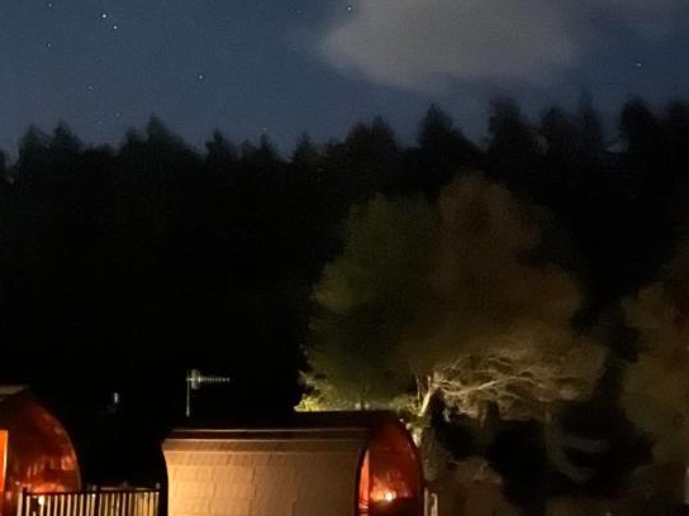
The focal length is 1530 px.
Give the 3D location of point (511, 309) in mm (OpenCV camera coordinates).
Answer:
(2953, 903, 27443)

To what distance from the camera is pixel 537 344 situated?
27.7 metres

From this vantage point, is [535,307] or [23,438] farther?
[535,307]

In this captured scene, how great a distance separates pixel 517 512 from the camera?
86.4 feet

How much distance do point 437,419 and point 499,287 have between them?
415 centimetres

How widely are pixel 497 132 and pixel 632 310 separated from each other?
19.0 metres

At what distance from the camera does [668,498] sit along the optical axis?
2896cm

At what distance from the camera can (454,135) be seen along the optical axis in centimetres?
4829

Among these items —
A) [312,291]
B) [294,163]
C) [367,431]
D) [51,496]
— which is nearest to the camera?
[51,496]

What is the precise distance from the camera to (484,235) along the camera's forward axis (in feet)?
91.3

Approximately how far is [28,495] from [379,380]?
424 inches

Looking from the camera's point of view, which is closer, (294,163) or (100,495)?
(100,495)

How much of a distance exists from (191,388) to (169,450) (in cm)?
877

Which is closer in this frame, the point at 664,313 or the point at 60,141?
the point at 664,313

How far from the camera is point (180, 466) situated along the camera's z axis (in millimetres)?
23795

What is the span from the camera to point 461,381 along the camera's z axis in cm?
2839

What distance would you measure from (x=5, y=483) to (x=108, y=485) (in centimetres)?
478

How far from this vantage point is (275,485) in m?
22.4

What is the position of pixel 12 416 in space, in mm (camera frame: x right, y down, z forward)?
(-4419, 2116, 20219)

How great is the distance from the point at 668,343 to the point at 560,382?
2232 mm

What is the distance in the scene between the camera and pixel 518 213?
28658 millimetres

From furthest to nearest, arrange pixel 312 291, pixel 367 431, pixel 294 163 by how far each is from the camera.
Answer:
1. pixel 294 163
2. pixel 312 291
3. pixel 367 431

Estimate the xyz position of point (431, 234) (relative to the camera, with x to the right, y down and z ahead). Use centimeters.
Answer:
(160, -44, 2841)
